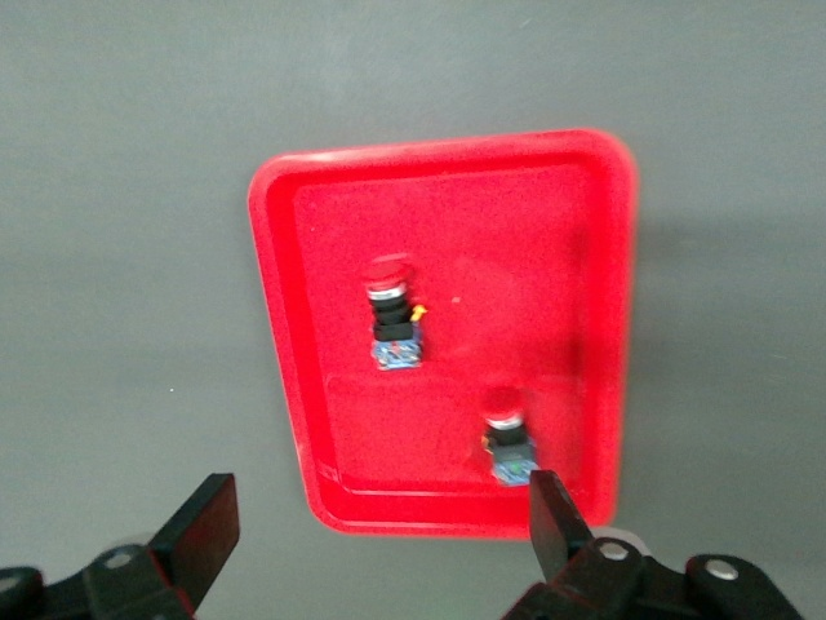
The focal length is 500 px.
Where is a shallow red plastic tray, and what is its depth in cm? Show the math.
Pixel: (511, 226)
Opposite edges: (279, 355), (626, 326)
Apparent size = √((626 − 279)² + (355 − 326)²) = 348 px
True size ≈ 26.4 cm
Distance = focal length × true size ÷ apparent size = 500 × 26.4 ÷ 348 = 37.9 cm
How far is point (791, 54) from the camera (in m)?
0.306
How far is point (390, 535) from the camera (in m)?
0.451
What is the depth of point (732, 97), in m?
0.318
